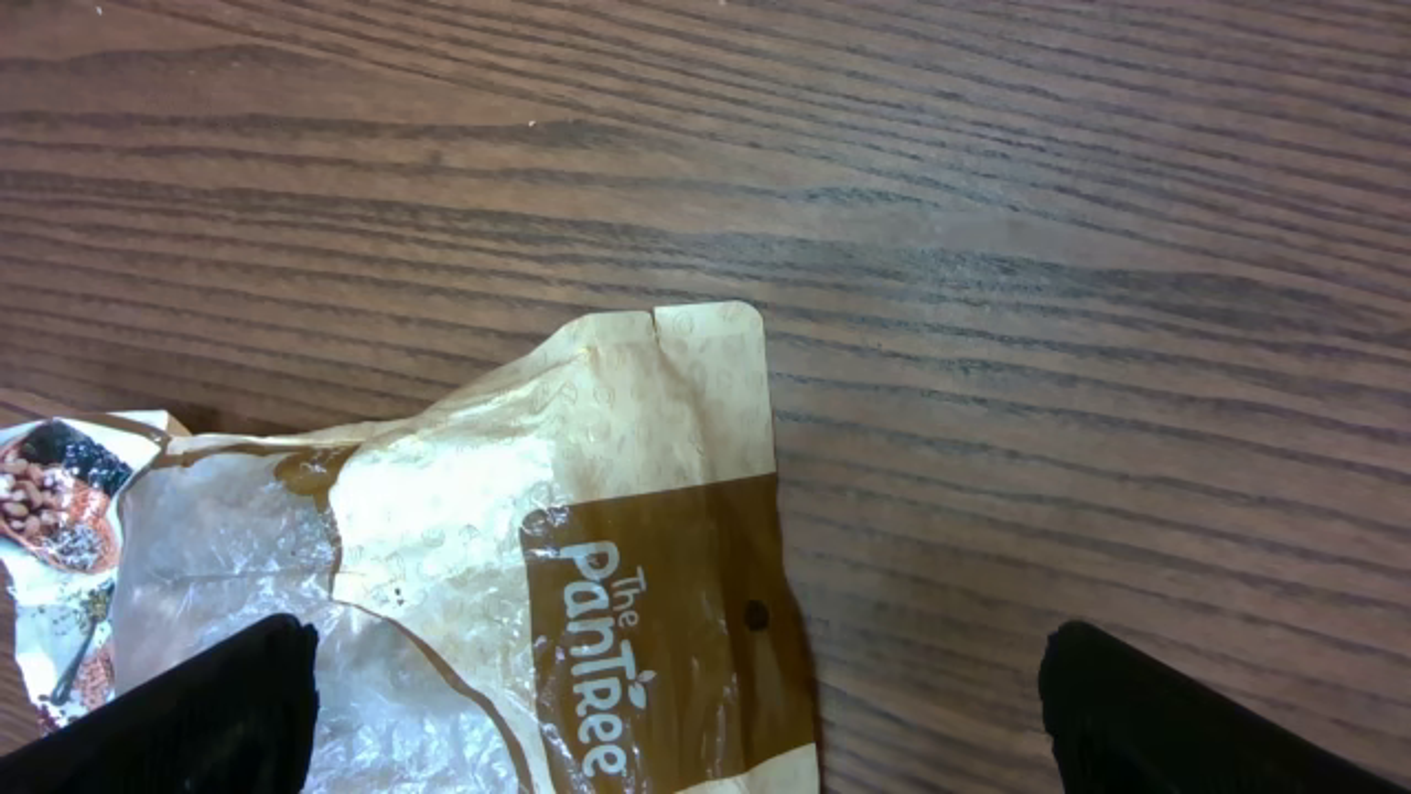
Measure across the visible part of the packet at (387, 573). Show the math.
Actual size ≈ 17.4 cm
Opposite edges: (114, 593), (779, 546)
Size in the image = √((779 − 114)² + (593 − 546)²) = 667 px
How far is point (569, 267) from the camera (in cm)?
18.8
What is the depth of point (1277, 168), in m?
0.16
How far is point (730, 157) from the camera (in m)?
0.18
